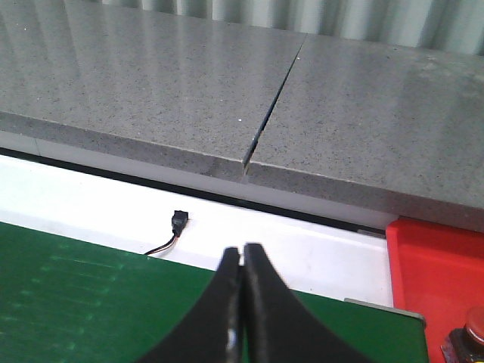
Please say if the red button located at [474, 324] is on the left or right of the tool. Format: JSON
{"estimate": "right"}

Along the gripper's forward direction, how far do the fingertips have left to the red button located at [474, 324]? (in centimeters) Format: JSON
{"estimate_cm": 18.9}

